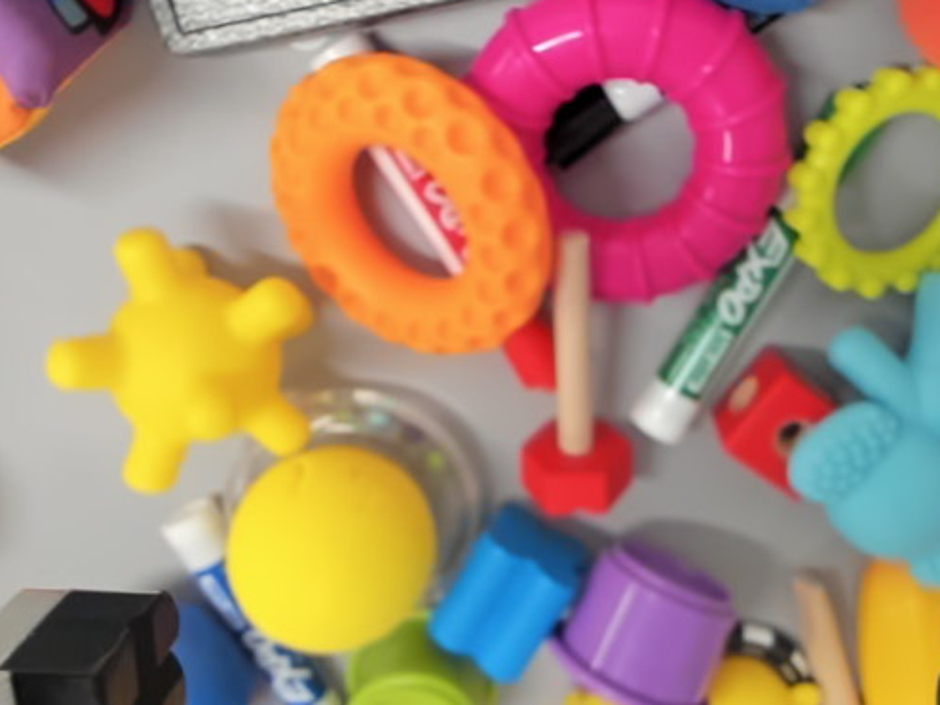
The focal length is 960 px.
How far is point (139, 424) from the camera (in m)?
0.27
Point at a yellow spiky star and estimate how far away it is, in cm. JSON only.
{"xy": [187, 358], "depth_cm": 26.5}
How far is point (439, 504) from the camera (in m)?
0.33
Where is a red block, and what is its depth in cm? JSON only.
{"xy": [773, 403], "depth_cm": 29.2}
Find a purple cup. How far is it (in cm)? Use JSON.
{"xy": [642, 641], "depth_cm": 29.9}
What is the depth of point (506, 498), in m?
0.34
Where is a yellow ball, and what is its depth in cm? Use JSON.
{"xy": [335, 536], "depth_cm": 27.6}
